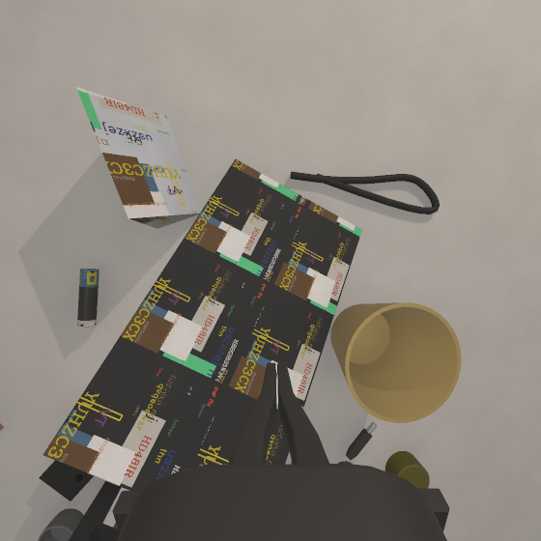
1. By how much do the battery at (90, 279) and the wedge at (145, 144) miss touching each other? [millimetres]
62
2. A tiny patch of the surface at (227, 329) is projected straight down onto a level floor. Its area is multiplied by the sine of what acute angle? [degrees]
67
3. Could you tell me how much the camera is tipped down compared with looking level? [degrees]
84
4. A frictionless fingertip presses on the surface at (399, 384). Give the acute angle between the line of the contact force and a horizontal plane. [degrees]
10
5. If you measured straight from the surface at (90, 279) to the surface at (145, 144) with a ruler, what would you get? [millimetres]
124
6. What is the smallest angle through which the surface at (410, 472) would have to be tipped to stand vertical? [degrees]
89
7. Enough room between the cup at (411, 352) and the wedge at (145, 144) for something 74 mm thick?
Yes
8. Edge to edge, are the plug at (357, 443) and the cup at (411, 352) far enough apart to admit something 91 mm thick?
No
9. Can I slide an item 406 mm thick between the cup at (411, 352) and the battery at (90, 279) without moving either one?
No
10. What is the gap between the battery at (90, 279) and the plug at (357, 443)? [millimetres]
270
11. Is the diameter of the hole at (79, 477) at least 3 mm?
Yes
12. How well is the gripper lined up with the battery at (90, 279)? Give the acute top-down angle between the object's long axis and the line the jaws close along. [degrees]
84
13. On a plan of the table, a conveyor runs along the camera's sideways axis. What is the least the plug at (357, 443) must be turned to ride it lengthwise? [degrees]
50
